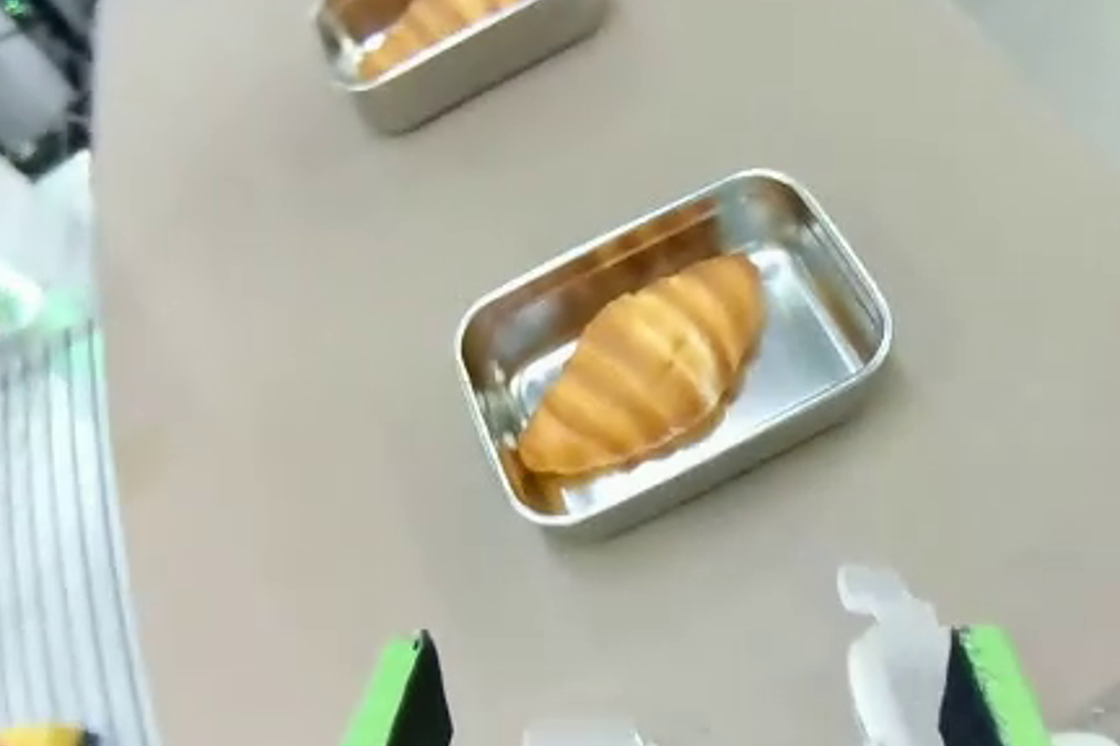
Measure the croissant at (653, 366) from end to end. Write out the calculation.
Real span ≈ 13.6 cm
Endpoints: (517, 443), (763, 304)
Apparent span = √((763 − 517)² + (443 − 304)²) = 283 px
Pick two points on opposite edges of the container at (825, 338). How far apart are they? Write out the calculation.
Real span ≈ 12.8 cm
Endpoints: (612, 233), (733, 474)
Apparent span = √((733 − 612)² + (474 − 233)²) = 270 px
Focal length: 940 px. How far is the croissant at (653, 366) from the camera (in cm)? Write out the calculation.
Depth = focal length × real span ÷ apparent span = 940 × 13.6 ÷ 283 = 45.2 cm
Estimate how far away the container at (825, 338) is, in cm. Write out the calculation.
Depth = focal length × real span ÷ apparent span = 940 × 12.8 ÷ 270 = 44.6 cm
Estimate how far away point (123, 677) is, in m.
0.615
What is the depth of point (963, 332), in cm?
44.2
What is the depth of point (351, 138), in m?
0.603
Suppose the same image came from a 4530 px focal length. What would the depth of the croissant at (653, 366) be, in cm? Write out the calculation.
Depth = focal length × real span ÷ apparent span = 4530 × 13.6 ÷ 283 = 217.7 cm
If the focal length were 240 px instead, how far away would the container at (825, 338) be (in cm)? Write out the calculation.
Depth = focal length × real span ÷ apparent span = 240 × 12.8 ÷ 270 = 11.4 cm
